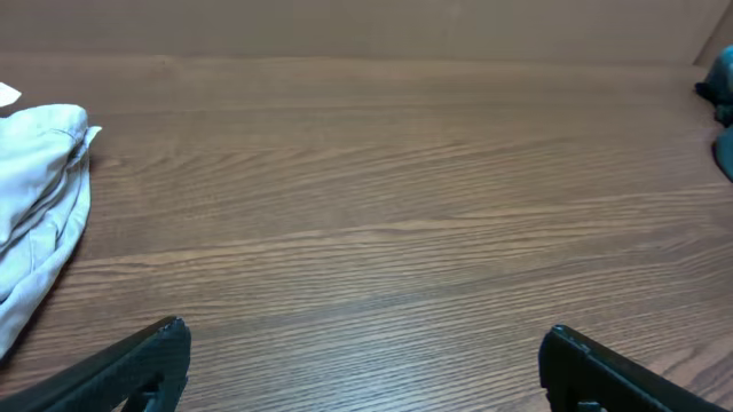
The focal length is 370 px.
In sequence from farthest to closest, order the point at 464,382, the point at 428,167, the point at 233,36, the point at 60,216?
1. the point at 233,36
2. the point at 428,167
3. the point at 60,216
4. the point at 464,382

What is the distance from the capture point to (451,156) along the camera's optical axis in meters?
0.428

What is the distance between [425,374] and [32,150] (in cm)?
31.7

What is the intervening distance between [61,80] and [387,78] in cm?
41.4

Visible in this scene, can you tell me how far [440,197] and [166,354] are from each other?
31.3 cm

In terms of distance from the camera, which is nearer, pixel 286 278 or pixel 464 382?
pixel 464 382

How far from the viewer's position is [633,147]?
50.8 cm

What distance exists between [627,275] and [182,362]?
0.364 metres

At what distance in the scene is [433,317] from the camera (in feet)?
0.883

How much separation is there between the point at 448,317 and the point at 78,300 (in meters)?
0.251

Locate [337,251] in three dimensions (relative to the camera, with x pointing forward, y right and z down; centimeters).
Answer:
(30.2, -2.5, 3.6)

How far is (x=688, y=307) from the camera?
309 mm

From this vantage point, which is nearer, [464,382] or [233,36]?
[464,382]

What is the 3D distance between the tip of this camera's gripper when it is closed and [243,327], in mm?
175

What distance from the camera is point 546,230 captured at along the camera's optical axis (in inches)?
14.04

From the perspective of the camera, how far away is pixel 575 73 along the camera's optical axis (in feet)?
2.271

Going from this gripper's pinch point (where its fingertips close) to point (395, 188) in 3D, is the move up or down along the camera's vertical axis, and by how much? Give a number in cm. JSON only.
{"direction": "up", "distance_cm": 5.3}

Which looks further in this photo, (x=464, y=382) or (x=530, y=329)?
(x=530, y=329)

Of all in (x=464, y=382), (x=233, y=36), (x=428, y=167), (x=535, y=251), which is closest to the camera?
(x=464, y=382)

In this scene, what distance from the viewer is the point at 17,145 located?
26.7cm

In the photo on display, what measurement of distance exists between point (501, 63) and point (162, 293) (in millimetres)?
653

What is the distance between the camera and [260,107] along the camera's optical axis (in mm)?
450

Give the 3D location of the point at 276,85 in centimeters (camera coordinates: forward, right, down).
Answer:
(49.8, -12.3, -16.4)

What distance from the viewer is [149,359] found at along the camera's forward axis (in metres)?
0.078

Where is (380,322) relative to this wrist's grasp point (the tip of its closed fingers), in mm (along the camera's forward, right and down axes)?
(166, 10, 47)

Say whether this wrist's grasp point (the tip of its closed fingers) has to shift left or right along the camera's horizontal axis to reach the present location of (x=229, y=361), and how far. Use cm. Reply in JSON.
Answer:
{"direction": "left", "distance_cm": 8.4}

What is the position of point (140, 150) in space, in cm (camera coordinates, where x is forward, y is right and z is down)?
(36.1, -22.3, -5.5)
